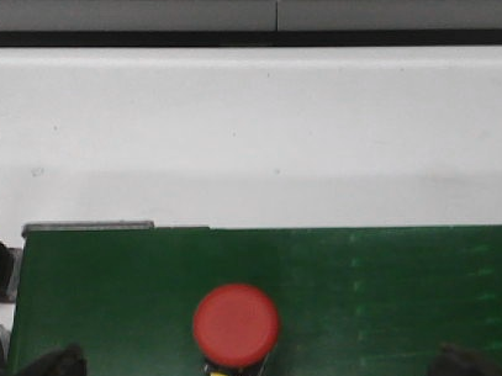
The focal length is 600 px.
- For a 0.07 metres opening, is the red button at (237, 318) narrow enough? Return JSON.
- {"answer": true}
- camera to the red button at (237, 318) distance pls
Use metres. Return JSON.
- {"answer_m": 0.292}
